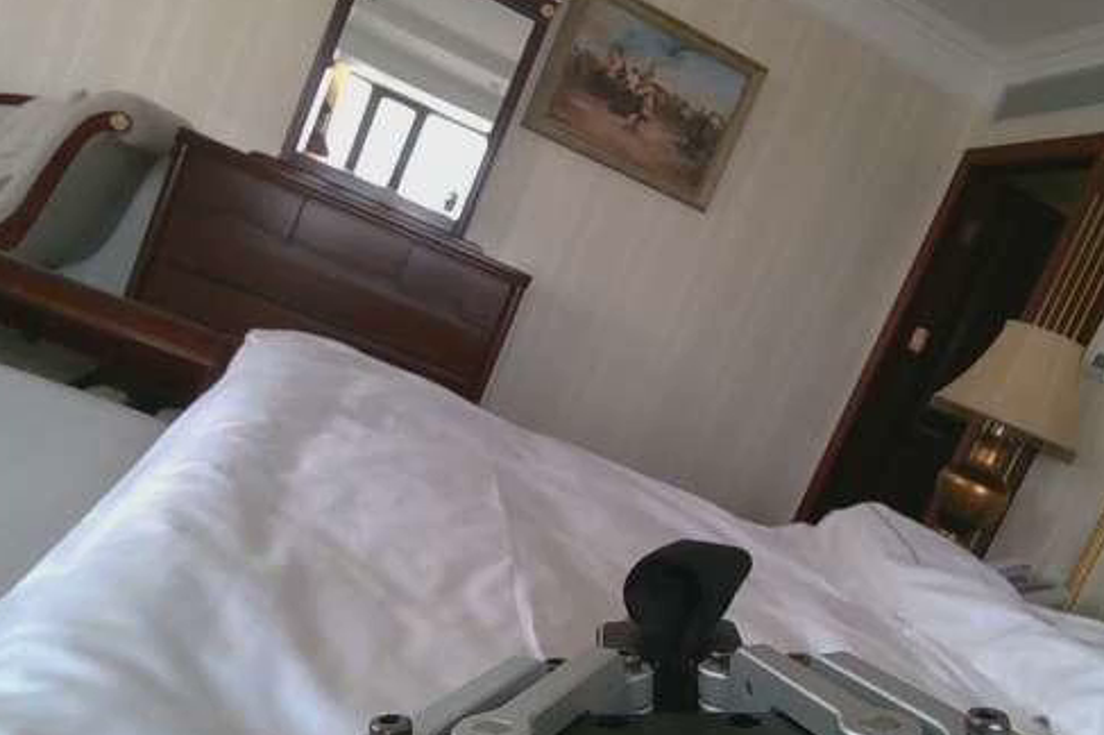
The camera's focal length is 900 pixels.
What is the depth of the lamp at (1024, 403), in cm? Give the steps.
Real size ≈ 58.3 cm
Opposite edges: (934, 494), (1082, 347)
Size in pixels = √((1082 - 934)² + (494 - 347)²) = 209 px
Depth = focal length × real size / size in pixels = 900 × 58.3 / 209 = 251.1 cm
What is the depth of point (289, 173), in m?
2.786
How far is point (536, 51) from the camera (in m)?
3.264
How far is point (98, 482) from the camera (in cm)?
105.8
